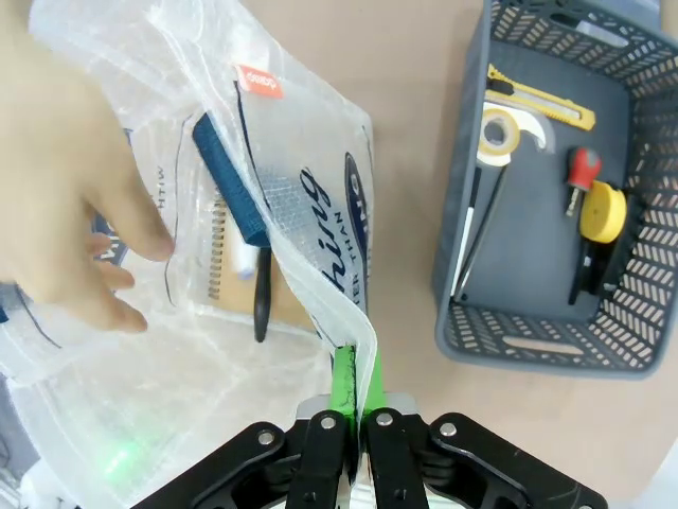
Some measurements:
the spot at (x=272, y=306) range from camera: 389 millimeters
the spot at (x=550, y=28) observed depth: 261 millimeters
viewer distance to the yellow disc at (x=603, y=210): 292 millimeters
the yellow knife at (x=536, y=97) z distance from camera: 319 millimeters
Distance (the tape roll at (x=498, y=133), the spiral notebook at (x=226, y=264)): 307 millimeters
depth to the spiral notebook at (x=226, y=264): 391 millimeters
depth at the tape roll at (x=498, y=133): 340 millimeters
